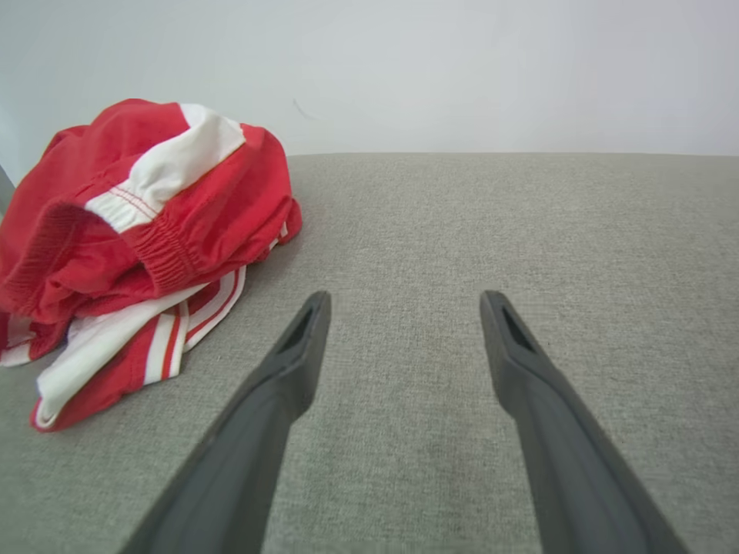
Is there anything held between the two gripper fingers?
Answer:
No, nothing is held.
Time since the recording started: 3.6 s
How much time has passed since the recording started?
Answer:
3.6 s
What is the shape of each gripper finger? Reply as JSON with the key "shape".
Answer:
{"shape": "long and tapered"}
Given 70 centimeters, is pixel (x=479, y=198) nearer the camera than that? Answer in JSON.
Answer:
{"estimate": true}
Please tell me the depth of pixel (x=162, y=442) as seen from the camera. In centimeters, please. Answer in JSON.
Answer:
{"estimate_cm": 17.7}
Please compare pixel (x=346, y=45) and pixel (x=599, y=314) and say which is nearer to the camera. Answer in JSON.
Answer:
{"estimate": "pixel (x=599, y=314)"}
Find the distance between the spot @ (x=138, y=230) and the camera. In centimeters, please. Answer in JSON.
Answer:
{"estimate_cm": 16.2}
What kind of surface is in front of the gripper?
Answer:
It is a flat grey surface with a fine, fabric-like texture.
